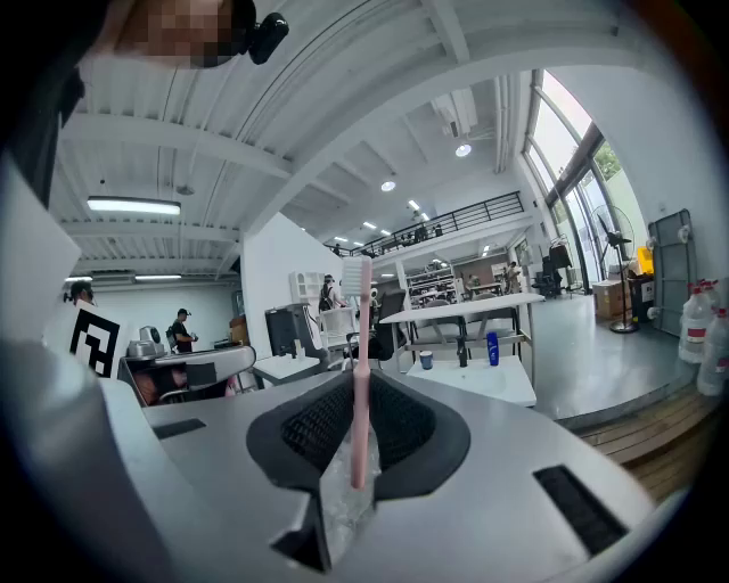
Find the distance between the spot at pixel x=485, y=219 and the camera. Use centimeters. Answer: 485.7 cm.
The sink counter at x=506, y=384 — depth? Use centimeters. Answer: 54.3 cm.
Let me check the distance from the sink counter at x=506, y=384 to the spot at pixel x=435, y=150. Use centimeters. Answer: 680.5 cm.
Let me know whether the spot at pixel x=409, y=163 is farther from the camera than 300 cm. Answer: Yes.
